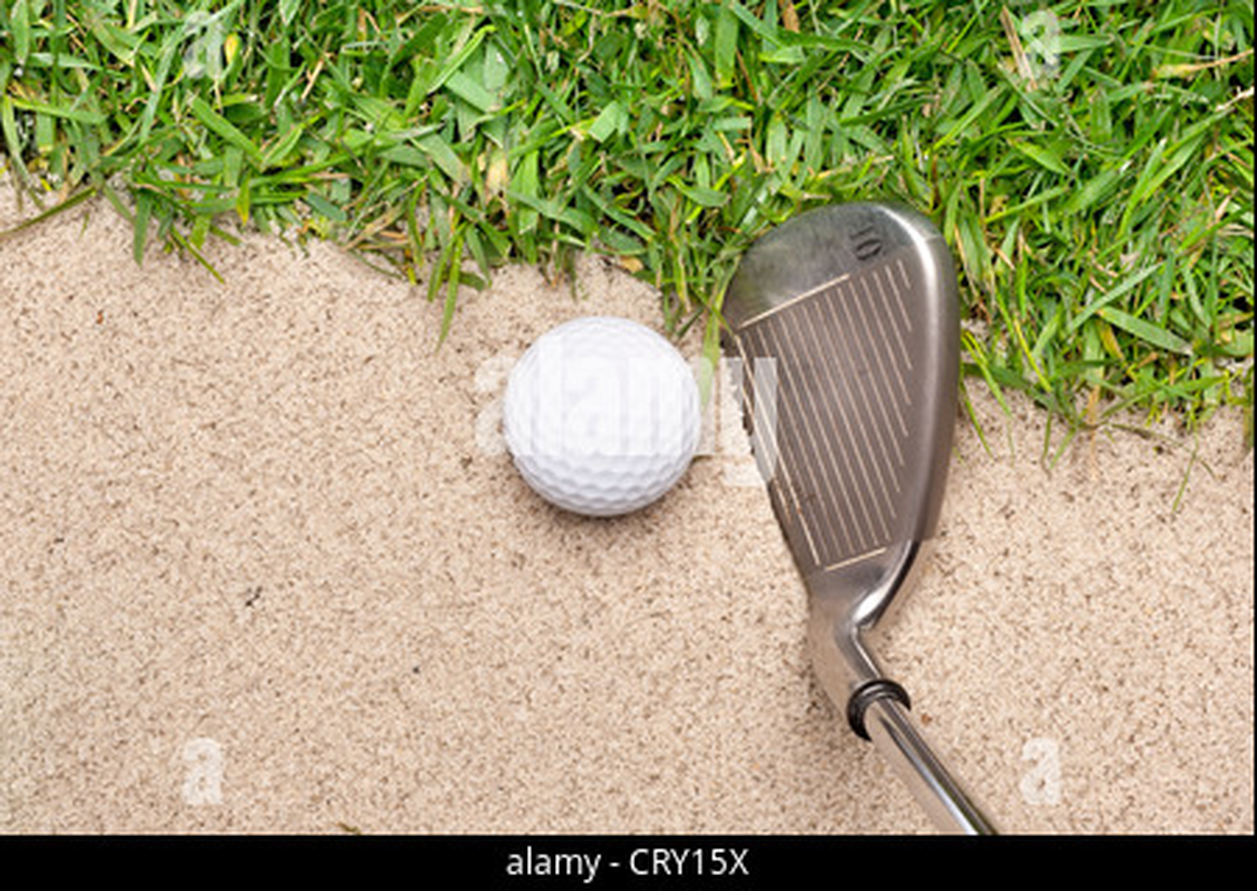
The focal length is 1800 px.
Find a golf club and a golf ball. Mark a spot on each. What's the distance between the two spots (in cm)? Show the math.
Golf club: at (858, 445), depth ≈ 40.0 cm
Golf ball: at (601, 417), depth ≈ 38.9 cm
Offset in the image plane ≈ 5.7 cm
Depth offset = 40.0 - 38.9 = 1.1 cm
Straight-line distance = √(offset in the image plane² + depth offset²) = √(5.7² + 1.1²) = 5.8 cm
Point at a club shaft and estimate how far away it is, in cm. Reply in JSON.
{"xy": [923, 769], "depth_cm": 36.9}
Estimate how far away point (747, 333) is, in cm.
41.3
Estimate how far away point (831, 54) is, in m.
0.417
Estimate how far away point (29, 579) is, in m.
0.414
